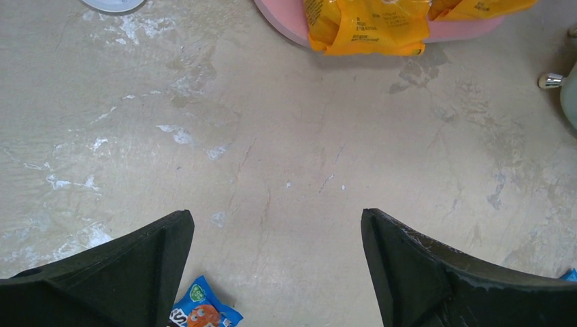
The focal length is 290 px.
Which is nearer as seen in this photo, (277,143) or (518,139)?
(277,143)

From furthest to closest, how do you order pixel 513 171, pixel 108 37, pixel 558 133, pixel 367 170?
pixel 558 133
pixel 513 171
pixel 367 170
pixel 108 37

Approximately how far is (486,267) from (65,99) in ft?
1.069

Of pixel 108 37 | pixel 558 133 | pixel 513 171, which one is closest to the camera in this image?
pixel 108 37

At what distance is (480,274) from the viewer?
0.066 m

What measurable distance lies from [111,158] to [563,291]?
313mm

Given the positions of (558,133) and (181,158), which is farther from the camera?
(558,133)

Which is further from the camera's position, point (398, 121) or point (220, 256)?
point (398, 121)

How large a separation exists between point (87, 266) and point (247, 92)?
26.2 cm

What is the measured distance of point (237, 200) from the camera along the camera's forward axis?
31.4 cm

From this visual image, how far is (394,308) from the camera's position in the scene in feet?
0.343

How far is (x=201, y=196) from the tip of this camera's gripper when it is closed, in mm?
176

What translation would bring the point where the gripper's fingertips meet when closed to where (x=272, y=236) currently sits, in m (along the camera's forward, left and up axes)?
(0.179, 0.015, -0.053)

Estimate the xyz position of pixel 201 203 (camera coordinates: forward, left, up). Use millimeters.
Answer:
(301, 95, -38)

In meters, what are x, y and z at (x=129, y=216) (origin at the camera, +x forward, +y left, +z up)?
(0.279, 0.157, -0.048)

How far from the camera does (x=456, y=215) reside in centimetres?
42.3

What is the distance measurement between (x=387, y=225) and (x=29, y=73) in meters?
0.316

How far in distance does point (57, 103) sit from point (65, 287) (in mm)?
264

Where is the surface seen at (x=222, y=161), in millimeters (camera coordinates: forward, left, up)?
(308, 74, 6)

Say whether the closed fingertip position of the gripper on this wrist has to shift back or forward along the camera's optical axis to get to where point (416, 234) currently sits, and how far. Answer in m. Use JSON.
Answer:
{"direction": "back", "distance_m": 0.043}

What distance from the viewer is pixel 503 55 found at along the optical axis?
453 millimetres

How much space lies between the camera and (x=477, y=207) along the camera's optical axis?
43.7 centimetres

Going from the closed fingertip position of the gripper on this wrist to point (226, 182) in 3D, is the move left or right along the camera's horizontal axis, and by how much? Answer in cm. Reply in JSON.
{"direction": "left", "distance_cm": 6.2}

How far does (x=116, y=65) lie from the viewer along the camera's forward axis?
273 mm

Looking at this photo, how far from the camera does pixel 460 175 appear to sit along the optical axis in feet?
1.393

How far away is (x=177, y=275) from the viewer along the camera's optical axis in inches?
5.06

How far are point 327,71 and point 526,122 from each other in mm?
365
